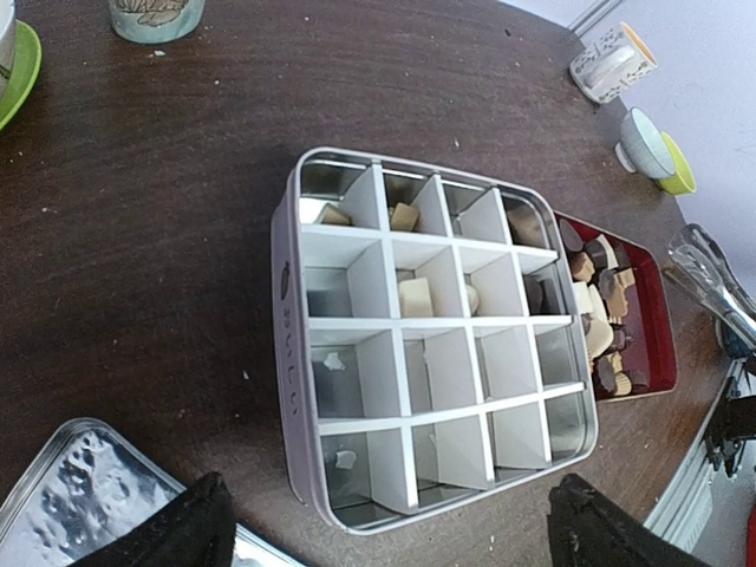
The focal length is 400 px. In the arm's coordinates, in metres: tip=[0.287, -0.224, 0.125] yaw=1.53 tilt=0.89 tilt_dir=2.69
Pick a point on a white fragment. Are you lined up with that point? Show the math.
White fragment: at (345, 457)
Spot straight below the gripper: (321, 478)
Gap right in the picture ≈ 0.028 m
Gap up in the picture ≈ 0.007 m
Picture right, in the arm's axes = (cos(yaw), sin(yaw)) = (cos(1.53), sin(1.53)) = (0.041, 0.999)
Picture up, in the arm's axes = (-sin(yaw), cos(yaw)) = (-0.999, 0.041)
Move = gap right × picture right + gap up × picture up = 0.028 × (0.041, 0.999) + 0.007 × (-0.999, 0.041) = (-0.006, 0.028) m
Goal = tip + move = (0.287, -0.224) + (-0.006, 0.028) = (0.281, -0.196) m
Length of the move = √((-0.006)² + 0.028²) = 0.029 m
Lined up (within 0.02 m)? 0.029 ≥ 0.02, so no
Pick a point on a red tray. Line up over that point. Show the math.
Red tray: at (650, 354)
Spot straight below the gripper: (321, 478)
Gap right in the picture ≈ 0.380 m
Gap up in the picture ≈ 0.090 m
Picture right, in the arm's axes = (cos(yaw), sin(yaw)) = (cos(1.53), sin(1.53)) = (0.041, 0.999)
Picture up, in the arm's axes = (-sin(yaw), cos(yaw)) = (-0.999, 0.041)
Move = gap right × picture right + gap up × picture up = 0.380 × (0.041, 0.999) + 0.090 × (-0.999, 0.041) = (-0.074, 0.383) m
Goal = tip + move = (0.287, -0.224) + (-0.074, 0.383) = (0.213, 0.159) m
Length of the move = √((-0.074)² + 0.383²) = 0.390 m
Lined up before moving (within 0.02 m)? 0.390 ≥ 0.02, so no
